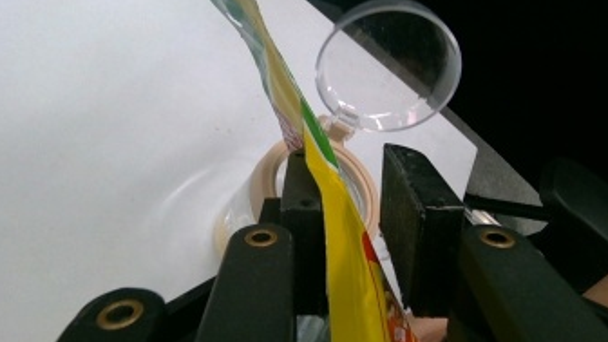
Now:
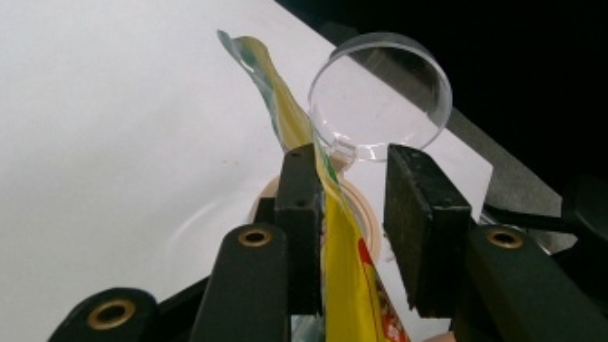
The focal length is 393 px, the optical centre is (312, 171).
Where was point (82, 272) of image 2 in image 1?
[70, 235]
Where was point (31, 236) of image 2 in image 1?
[15, 196]
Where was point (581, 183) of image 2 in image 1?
[561, 165]
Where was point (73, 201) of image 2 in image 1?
[59, 162]
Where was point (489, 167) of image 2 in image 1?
[474, 148]
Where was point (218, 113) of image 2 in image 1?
[209, 78]
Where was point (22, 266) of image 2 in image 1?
[6, 227]
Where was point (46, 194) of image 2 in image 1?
[29, 153]
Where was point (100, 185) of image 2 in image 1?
[88, 146]
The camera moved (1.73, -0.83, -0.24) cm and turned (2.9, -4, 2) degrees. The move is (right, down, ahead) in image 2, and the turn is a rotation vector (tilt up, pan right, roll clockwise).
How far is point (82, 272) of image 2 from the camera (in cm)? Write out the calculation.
In image 1: (70, 235)
Lens distortion: small
With the camera's turn undone = (70, 235) rotated by (-2.9, 4, -2) degrees = (107, 260)
Shift in x = 107 - 82 = 25 px
Pixels from centre = 107 - 312 = -205 px
Depth = (focal length × move right - pixels from centre × move ahead) / shift = (393 × 1.73 - (-205) × (-0.24)) / 25 = (679.89 - 49.2) / 25 = 630.69 / 25 = 25.2 cm
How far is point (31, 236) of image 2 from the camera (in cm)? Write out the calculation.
In image 1: (15, 196)
Lens distortion: small
With the camera's turn undone = (15, 196) rotated by (-2.9, 4, -2) degrees = (56, 224)
Shift in x = 56 - 31 = 25 px
Pixels from centre = 56 - 312 = -256 px
Depth = (focal length × move right - pixels from centre × move ahead) / shift = (393 × 1.73 - (-256) × (-0.24)) / 25 = (679.89 - 61.44) / 25 = 618.45 / 25 = 24.7 cm
